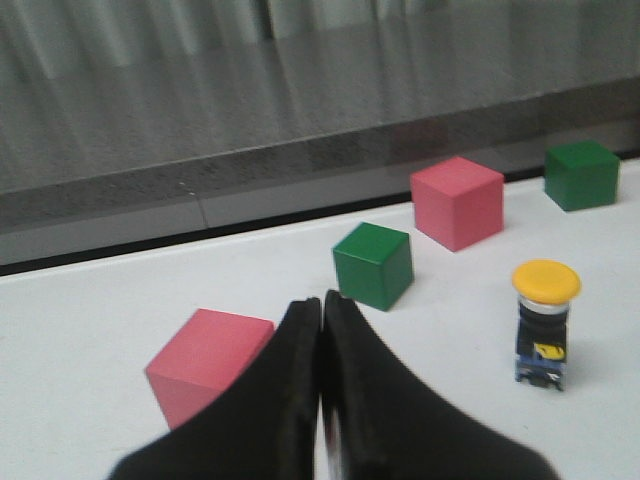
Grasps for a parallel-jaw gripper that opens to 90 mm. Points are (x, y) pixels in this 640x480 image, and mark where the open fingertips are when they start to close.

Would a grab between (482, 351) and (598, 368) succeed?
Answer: No

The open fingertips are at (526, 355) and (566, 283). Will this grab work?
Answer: Yes

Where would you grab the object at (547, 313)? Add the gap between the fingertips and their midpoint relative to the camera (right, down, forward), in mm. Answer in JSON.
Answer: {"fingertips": [[491, 308], [597, 325]], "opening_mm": 59, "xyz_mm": [137, 60, 307]}

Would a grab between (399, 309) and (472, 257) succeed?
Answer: No

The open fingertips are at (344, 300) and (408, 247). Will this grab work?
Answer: Yes

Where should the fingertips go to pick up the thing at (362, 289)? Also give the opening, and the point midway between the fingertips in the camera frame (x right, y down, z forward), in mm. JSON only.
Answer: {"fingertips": [[368, 307], [421, 253]], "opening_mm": 82, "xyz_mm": [63, 48, 406]}

